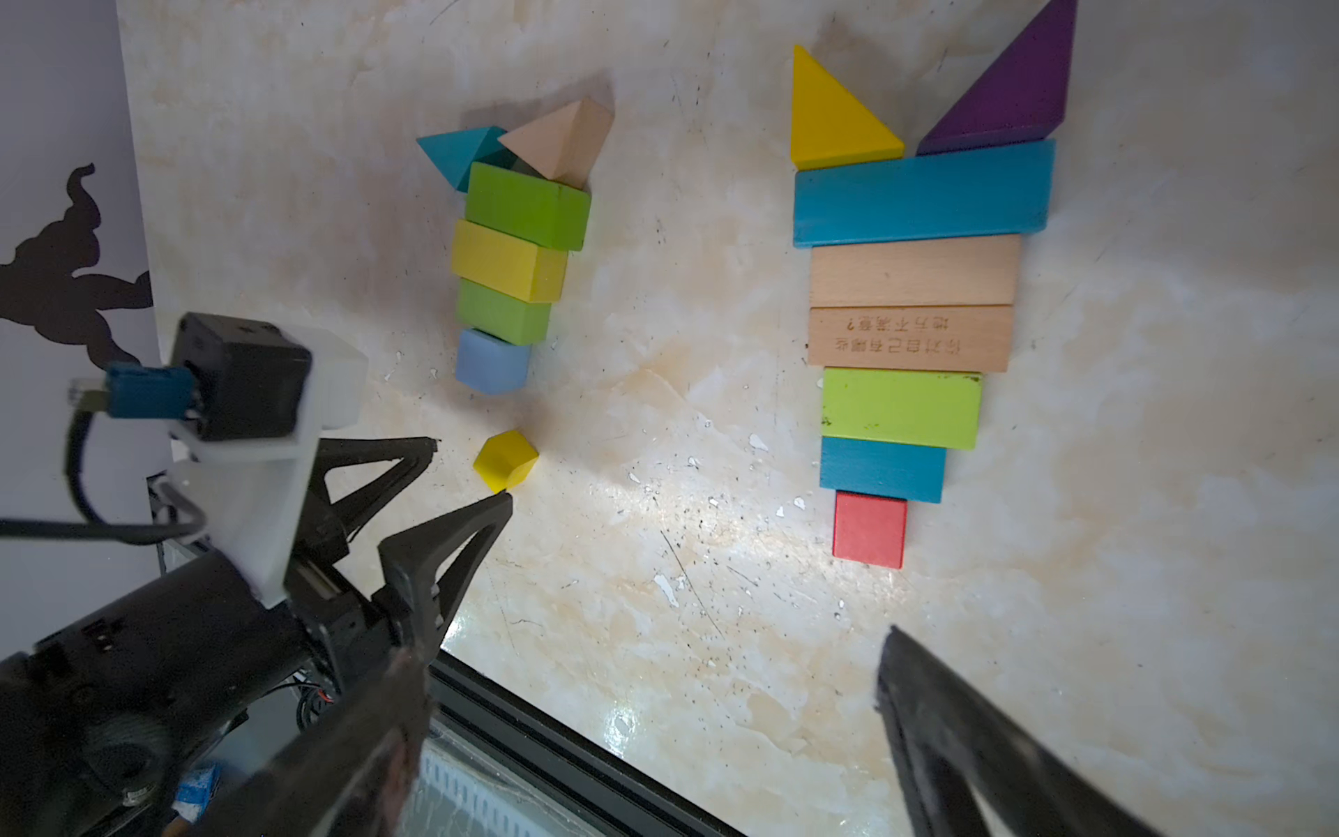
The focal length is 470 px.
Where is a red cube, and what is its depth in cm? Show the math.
Position in the image: (870, 528)
Edges: (864, 563), (873, 496)
Apparent span = √((873 - 864)² + (563 - 496)²) = 68 px
True span ≈ 3.0 cm
Depth = focal length · true span / apparent span = 470 · 3.0 / 68 = 20.7 cm
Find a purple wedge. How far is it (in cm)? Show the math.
Position in the image: (1005, 95)
Edges: (987, 69), (1054, 130)
Apparent span = √((1054 - 987)² + (130 - 69)²) = 91 px
True span ≈ 3.0 cm
Depth = focal length · true span / apparent span = 470 · 3.0 / 91 = 15.5 cm
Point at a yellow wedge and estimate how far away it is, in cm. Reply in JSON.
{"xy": [835, 116], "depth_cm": 18.2}
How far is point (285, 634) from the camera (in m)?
0.185
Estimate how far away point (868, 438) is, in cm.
21.0
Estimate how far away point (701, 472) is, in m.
0.264
